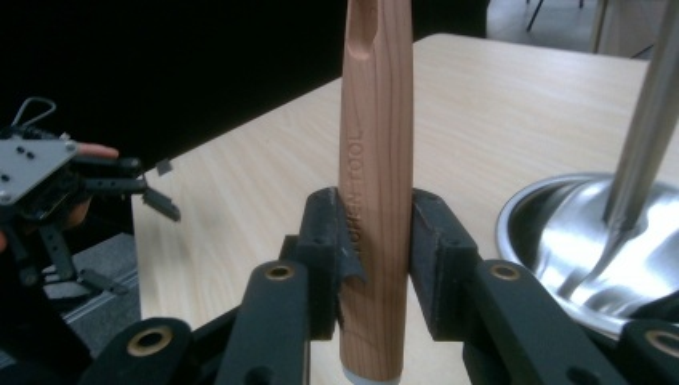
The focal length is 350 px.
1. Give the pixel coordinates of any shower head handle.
I don't see any shower head handle in this image.
